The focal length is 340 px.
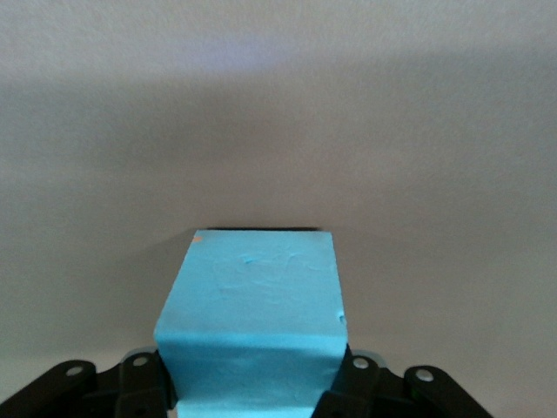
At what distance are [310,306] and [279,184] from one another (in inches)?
2.20

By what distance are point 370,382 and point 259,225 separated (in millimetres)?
81

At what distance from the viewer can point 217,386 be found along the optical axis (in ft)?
0.390

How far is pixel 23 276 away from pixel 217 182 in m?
0.112

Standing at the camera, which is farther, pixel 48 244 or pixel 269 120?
pixel 48 244

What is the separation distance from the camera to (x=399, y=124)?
0.454ft

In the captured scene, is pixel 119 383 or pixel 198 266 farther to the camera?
pixel 198 266

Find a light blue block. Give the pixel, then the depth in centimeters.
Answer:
(252, 305), 11.6 centimeters

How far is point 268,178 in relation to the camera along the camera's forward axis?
0.147m

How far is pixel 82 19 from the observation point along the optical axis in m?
0.118

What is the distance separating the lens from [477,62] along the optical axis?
0.420 ft

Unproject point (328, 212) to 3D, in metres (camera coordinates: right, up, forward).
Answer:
(0.022, 0.000, 0.156)

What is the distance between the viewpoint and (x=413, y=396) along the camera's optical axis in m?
0.101

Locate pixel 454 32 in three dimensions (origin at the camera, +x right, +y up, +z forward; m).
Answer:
(0.064, 0.066, 0.123)

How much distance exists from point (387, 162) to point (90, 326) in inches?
6.95

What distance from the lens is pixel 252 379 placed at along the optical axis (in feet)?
0.383

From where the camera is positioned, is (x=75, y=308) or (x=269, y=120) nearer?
(x=269, y=120)

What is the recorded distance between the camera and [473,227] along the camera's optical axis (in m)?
0.162
